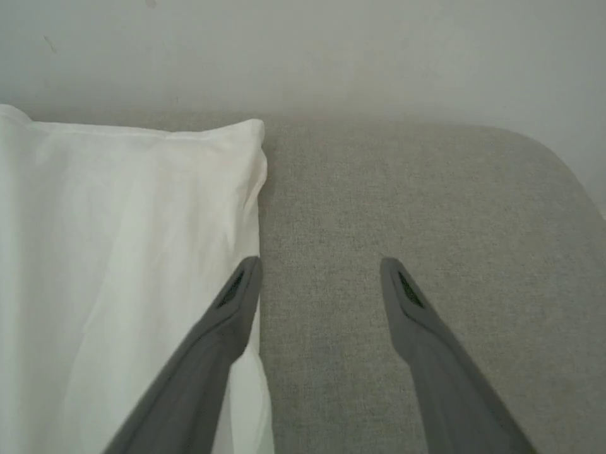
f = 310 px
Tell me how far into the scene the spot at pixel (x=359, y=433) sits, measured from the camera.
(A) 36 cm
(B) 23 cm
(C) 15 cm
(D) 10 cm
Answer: C
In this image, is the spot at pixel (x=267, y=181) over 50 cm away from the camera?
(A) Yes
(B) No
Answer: B
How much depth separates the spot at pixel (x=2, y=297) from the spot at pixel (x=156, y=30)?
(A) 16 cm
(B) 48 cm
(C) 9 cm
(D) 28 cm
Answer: A
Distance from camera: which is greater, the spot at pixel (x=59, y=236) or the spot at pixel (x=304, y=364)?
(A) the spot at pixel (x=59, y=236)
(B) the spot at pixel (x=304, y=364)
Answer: A
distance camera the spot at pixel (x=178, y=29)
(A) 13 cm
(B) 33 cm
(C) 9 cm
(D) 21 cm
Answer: B
